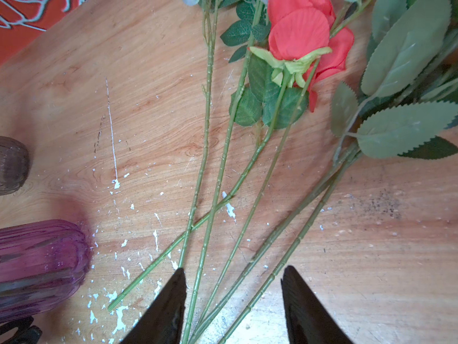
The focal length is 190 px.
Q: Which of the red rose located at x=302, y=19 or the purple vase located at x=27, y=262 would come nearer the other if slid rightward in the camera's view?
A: The purple vase.
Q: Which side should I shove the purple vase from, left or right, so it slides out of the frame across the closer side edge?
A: Right.
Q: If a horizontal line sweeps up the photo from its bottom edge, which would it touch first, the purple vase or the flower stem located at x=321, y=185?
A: The purple vase.
